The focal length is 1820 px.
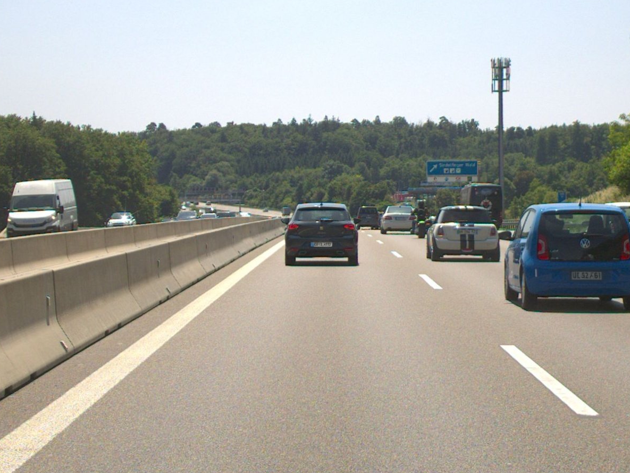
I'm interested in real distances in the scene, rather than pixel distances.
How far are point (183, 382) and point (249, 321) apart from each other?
7260mm

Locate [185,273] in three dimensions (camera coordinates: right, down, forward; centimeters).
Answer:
(-207, 59, 2919)

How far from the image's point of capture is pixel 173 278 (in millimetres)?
26756

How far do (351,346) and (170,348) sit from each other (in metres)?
1.86

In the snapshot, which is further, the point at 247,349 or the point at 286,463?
the point at 247,349

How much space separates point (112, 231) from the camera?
39.6 metres

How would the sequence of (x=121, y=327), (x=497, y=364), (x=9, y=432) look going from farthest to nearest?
1. (x=121, y=327)
2. (x=497, y=364)
3. (x=9, y=432)

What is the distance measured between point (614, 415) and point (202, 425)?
116 inches

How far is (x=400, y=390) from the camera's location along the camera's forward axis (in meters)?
14.5

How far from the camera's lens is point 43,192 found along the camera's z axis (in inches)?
2920

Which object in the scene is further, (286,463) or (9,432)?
(9,432)

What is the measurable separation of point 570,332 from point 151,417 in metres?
8.95

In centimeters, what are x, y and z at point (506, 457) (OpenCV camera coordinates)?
(114, 131, 1082)

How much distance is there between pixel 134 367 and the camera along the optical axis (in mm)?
16293

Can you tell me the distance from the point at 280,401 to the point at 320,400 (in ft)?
0.98

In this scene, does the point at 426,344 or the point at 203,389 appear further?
the point at 426,344

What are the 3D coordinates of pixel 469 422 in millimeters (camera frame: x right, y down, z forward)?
(1062, 1266, 12491)

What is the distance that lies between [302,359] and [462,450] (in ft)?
20.5

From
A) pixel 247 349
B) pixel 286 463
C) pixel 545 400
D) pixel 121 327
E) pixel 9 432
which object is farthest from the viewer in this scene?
pixel 121 327

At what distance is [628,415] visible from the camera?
12.9m

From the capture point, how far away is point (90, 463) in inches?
414

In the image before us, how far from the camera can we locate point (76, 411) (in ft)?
43.1

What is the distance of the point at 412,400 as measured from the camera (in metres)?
13.8
